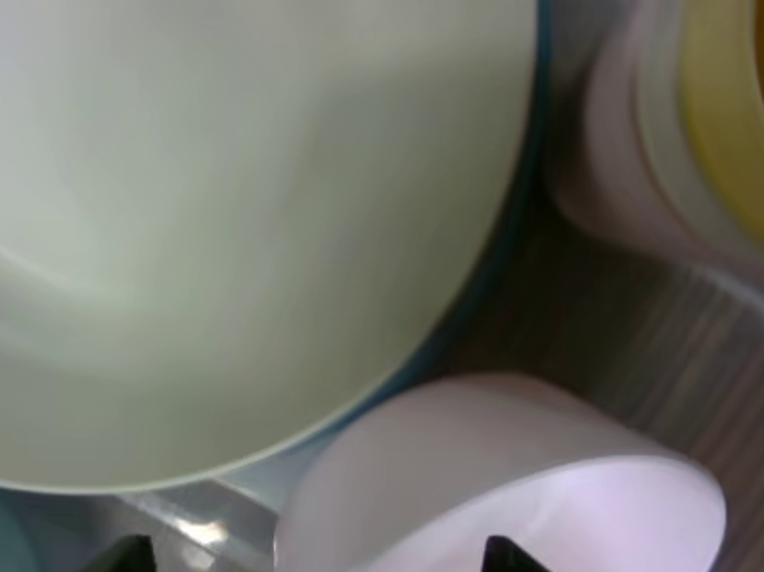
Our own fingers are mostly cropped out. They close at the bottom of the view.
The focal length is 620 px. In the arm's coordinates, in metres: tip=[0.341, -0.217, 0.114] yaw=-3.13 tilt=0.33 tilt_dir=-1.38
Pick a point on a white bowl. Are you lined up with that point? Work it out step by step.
White bowl: pixel (100, 220)
Where the gripper would land: (340, 395)
Error right in the image ≈ -0.074 m
Error up in the image ≈ 0.058 m
Image right, in the arm's axes = (cos(yaw), sin(yaw)) = (cos(-3.13), sin(-3.13)) = (-1.000, -0.012)
Image up, in the arm's axes = (-sin(yaw), cos(yaw)) = (0.012, -1.000)
Move = error right × image right + error up × image up = -0.074 × (-1.000, -0.012) + 0.058 × (0.012, -1.000) = (0.075, -0.057) m
New position = tip + move = (0.341, -0.217) + (0.075, -0.057) = (0.416, -0.274) m
Length of the move = √(0.075² + (-0.057)²) = 0.094 m
Lined up (within 0.02 m)? 0.094 ≥ 0.02, so no
